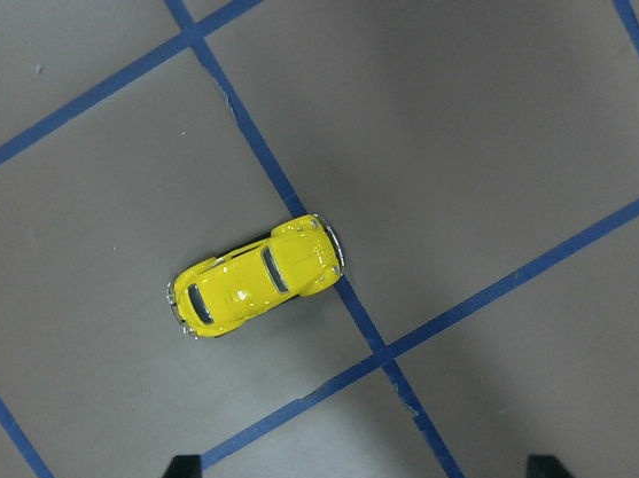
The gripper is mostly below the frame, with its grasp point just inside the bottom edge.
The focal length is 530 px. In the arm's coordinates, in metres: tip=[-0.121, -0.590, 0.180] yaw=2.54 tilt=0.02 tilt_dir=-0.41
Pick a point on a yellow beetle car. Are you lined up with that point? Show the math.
Yellow beetle car: at (255, 277)
Going straight down, the gripper lands at: (344, 334)
Offset right in the picture ≈ -0.053 m
Offset up in the picture ≈ 0.040 m
Picture right, in the arm's axes = (cos(yaw), sin(yaw)) = (cos(2.54), sin(2.54)) = (-0.824, 0.566)
Picture up, in the arm's axes = (-sin(yaw), cos(yaw)) = (-0.566, -0.824)
Move = offset right × picture right + offset up × picture up = -0.053 × (-0.824, 0.566) + 0.040 × (-0.566, -0.824) = (0.021, -0.063) m
New position = tip + move = (-0.121, -0.590) + (0.021, -0.063) = (-0.100, -0.653) m
Length of the move = √(0.021² + (-0.063)²) = 0.066 m
Lined up (within 0.02 m)? 0.066 ≥ 0.02, so no
